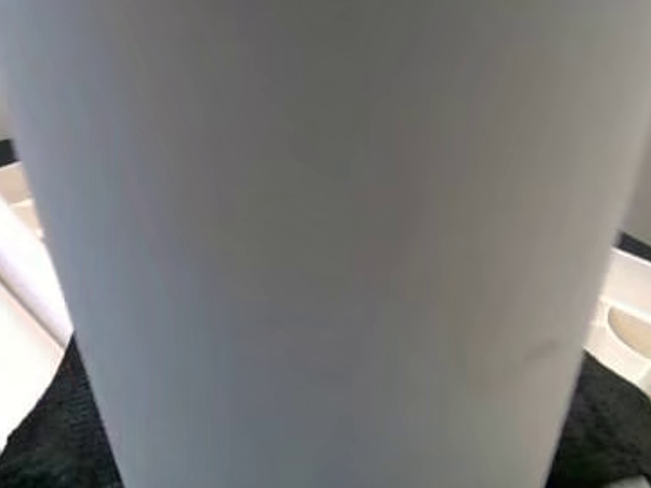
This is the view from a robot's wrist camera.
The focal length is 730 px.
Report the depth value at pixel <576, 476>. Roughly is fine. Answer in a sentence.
The z-distance from the camera to pixel <576, 476> is 3 inches.
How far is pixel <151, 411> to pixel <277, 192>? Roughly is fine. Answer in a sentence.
The actual distance between pixel <151, 411> and pixel <277, 192> is close to 1 inch.
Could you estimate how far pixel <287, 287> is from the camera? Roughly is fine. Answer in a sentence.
Relative to the camera, pixel <287, 287> sits at a depth of 2 inches.
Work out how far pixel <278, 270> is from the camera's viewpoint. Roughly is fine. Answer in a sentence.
Pixel <278, 270> lies at roughly 2 inches from the camera.
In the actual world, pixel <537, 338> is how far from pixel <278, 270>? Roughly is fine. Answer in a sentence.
The Euclidean distance from pixel <537, 338> to pixel <278, 270> measures 1 inch.
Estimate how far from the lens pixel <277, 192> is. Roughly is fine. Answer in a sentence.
The depth at pixel <277, 192> is 2 inches.
